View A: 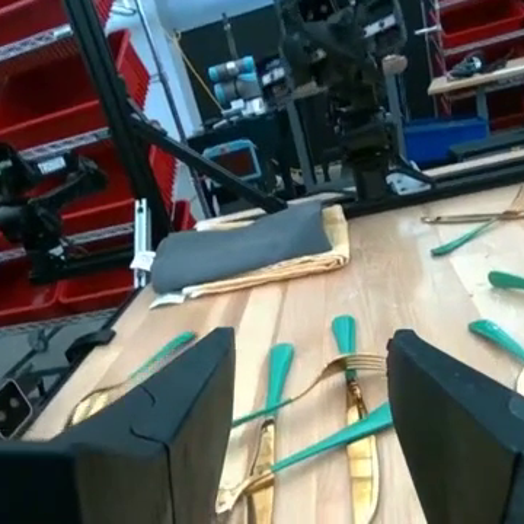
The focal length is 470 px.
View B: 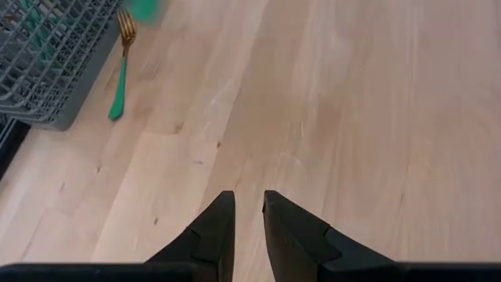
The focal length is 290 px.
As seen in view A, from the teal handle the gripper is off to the left.
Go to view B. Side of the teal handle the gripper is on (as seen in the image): right
